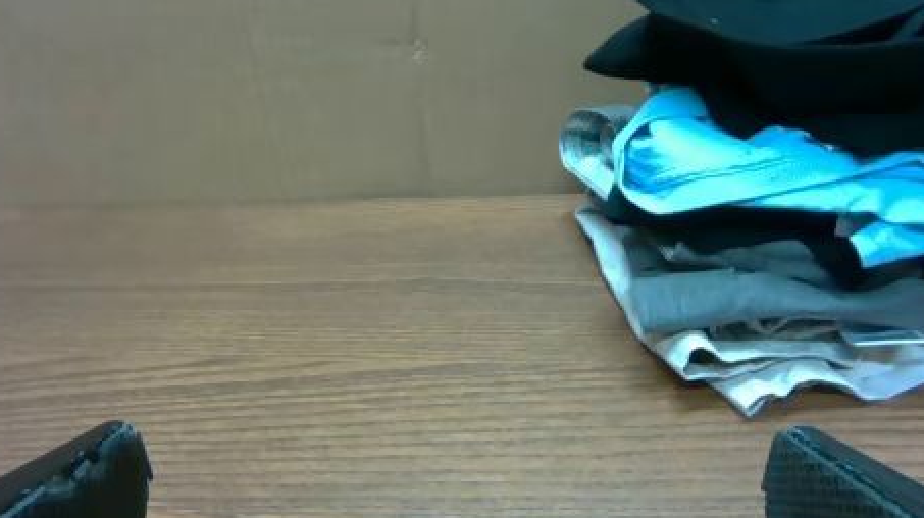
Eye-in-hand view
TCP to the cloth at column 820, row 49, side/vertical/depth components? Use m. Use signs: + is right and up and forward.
+0.16, +0.02, +0.23
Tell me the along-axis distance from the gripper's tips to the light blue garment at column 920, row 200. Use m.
0.22
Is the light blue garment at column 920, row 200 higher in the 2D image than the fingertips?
yes
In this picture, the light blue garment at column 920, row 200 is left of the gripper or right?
right
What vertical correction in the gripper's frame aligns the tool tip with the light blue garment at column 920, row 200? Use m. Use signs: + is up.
-0.05
